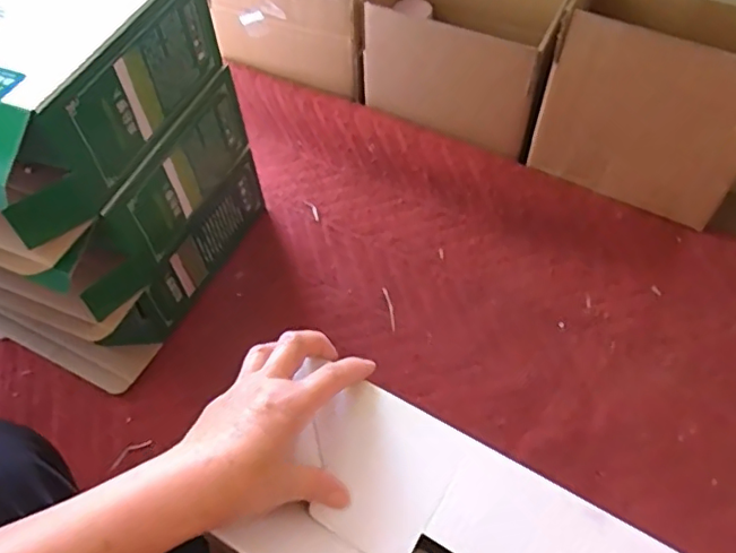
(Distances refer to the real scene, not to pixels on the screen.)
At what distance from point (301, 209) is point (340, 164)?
0.10m

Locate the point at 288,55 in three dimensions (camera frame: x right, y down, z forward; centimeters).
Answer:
(-13.6, -37.9, 105.9)

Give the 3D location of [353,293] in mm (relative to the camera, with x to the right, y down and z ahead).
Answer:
(-23, 24, 927)

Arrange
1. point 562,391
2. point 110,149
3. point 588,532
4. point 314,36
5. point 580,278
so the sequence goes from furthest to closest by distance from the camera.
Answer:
point 314,36, point 580,278, point 562,391, point 110,149, point 588,532

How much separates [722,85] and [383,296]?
49.8 cm

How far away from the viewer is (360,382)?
442mm

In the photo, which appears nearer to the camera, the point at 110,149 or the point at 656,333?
the point at 110,149

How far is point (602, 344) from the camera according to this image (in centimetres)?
85.3

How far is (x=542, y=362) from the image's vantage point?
0.84m

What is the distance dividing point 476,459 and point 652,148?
0.59 m

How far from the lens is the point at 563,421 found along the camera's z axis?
783 mm

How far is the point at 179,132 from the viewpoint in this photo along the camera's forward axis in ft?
2.37

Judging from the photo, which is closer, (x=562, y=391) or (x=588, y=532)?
(x=588, y=532)

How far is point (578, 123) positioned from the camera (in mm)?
862

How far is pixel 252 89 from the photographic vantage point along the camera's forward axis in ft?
3.60

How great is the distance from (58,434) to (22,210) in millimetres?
345

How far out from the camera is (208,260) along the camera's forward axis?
0.89m

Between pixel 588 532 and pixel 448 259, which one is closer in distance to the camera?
pixel 588 532

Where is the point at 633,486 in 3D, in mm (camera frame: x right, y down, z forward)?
(303, 239, 738)

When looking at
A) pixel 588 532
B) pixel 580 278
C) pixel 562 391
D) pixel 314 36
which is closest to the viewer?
pixel 588 532

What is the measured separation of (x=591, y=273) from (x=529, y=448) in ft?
0.90

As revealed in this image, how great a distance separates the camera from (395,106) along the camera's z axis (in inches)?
41.42

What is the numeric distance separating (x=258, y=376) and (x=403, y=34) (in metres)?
0.69
